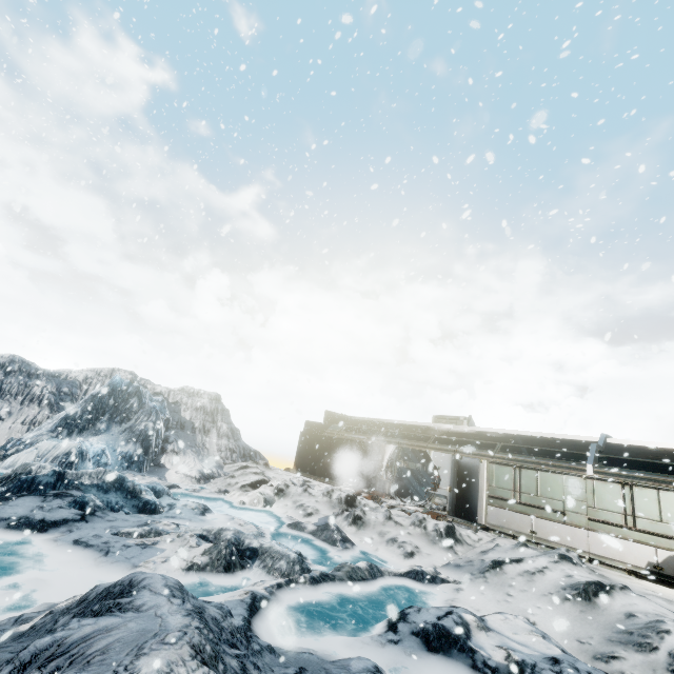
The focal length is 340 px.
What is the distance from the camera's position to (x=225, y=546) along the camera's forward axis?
8.38m

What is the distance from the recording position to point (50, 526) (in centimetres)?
861

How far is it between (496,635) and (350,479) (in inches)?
558

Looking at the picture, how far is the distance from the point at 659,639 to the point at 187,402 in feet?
86.4

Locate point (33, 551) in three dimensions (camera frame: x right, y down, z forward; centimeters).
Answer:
(-687, 485, 762)

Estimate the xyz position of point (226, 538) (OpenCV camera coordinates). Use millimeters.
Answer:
(-3046, 5582, 9328)

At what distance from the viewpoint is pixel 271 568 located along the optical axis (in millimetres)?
8516

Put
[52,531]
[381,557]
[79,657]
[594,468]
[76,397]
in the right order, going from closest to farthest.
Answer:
[79,657]
[52,531]
[381,557]
[594,468]
[76,397]

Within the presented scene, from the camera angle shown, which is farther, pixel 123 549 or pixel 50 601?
pixel 123 549

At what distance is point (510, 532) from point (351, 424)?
42.6 ft

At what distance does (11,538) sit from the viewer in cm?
800

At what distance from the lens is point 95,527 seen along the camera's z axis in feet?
30.3

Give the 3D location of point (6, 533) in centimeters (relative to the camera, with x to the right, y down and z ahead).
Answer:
(-792, 471, 809)

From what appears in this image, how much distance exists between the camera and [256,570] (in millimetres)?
8469

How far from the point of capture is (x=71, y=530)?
8719mm

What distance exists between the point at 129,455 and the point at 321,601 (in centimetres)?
1509

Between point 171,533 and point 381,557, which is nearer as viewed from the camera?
point 171,533

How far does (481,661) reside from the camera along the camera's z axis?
237 inches

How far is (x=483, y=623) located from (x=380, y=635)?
8.75 feet

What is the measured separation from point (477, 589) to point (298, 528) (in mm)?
6383

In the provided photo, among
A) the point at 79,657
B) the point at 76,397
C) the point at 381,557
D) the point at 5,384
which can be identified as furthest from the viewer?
the point at 76,397

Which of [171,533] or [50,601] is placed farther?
[171,533]

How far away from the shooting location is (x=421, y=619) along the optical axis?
686cm
